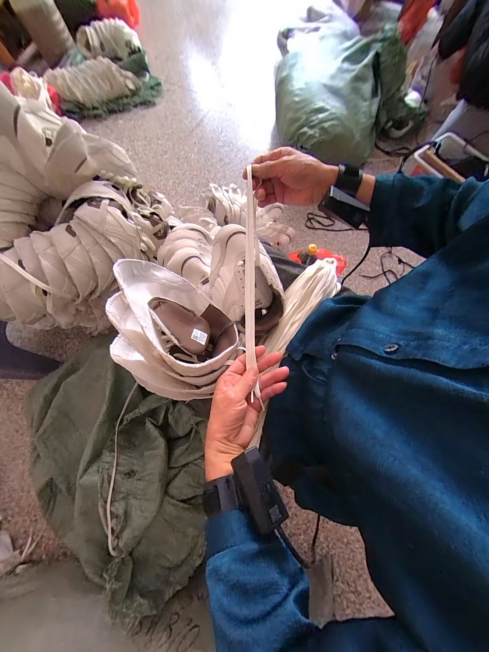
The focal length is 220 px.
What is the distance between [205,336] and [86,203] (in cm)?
36.2

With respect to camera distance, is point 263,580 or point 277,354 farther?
point 277,354

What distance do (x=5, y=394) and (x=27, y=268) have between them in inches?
29.31

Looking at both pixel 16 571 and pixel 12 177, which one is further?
pixel 16 571

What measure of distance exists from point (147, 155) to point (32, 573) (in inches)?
65.75

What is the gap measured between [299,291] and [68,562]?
96.2 cm

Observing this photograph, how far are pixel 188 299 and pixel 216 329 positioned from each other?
0.242 feet

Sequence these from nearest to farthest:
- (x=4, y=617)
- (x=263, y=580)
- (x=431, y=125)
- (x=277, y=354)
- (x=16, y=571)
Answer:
1. (x=263, y=580)
2. (x=277, y=354)
3. (x=4, y=617)
4. (x=16, y=571)
5. (x=431, y=125)

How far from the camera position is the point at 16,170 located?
15.89 inches

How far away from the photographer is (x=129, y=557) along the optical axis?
0.546 metres

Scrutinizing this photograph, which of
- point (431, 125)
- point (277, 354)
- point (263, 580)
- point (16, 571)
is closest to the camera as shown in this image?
point (263, 580)

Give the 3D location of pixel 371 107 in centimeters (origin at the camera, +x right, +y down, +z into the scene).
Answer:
(57.7, -98.9, 98.5)

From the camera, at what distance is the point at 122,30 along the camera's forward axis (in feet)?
4.367

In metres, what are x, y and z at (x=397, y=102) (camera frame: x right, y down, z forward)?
(0.738, -1.076, 1.046)

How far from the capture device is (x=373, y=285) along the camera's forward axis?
0.938m

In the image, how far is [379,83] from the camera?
972mm

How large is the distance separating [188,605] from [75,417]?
1.792 ft

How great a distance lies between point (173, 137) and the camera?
1210 millimetres

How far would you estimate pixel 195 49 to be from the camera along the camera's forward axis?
1369 millimetres

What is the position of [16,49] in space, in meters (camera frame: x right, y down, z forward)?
(-1.355, -1.641, 1.291)

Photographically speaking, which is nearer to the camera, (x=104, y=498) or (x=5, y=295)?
(x=5, y=295)

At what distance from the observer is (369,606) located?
2.094ft

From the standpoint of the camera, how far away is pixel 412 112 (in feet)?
3.591
